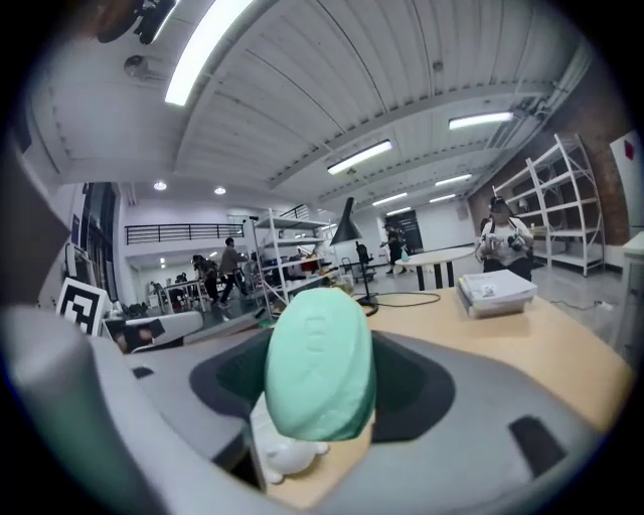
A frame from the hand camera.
**Question:** Along the viewing direction, how far away is the surface at (314,229)? Use a full sentence.
**Answer:** The distance from the camera to the surface at (314,229) is 4.35 meters.

**Question:** Compute the depth difference, the surface at (423,225) minus the surface at (320,171). Use a full sentence.
**Answer:** Depth-wise, the surface at (423,225) exceeds the surface at (320,171) by 2.29 meters.

**Question:** Please tell me the depth of the surface at (363,183) as seen from the camera. Use a full sentence.
**Answer:** The surface at (363,183) sits 4.00 meters from the camera.

**Question:** depth from camera for the surface at (232,163)
Use a full sentence.
**Answer:** The distance from the camera to the surface at (232,163) is 2.26 meters.

**Question:** From where the camera stands, is the surface at (389,168) or the surface at (250,254) closer? Use a full sentence.
**Answer:** For the surface at (389,168) versus the surface at (250,254), closer to the camera is the surface at (389,168).

